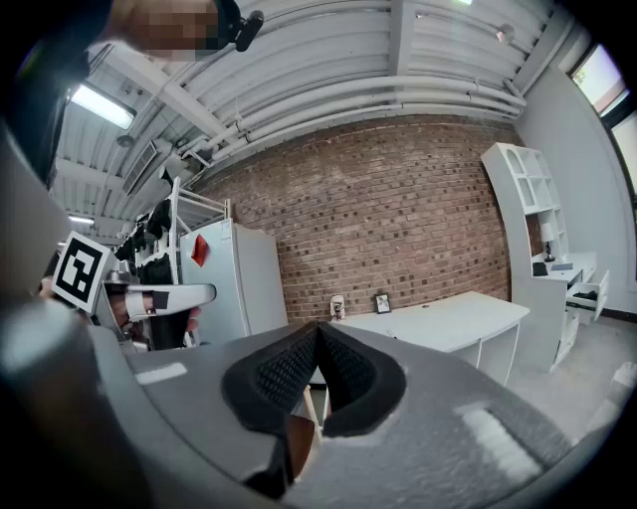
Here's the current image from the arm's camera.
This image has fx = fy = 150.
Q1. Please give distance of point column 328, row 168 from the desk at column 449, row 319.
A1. It's about 1403 mm.

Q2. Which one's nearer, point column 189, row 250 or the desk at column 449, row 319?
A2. Going with the desk at column 449, row 319.

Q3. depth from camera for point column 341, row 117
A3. The camera is 1166 mm from point column 341, row 117.

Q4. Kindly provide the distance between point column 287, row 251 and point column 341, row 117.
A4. Around 1381 mm.

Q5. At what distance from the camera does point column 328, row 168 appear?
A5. 1216 mm, roughly.

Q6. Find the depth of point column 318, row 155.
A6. 1244 mm, roughly.

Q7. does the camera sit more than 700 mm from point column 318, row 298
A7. Yes.

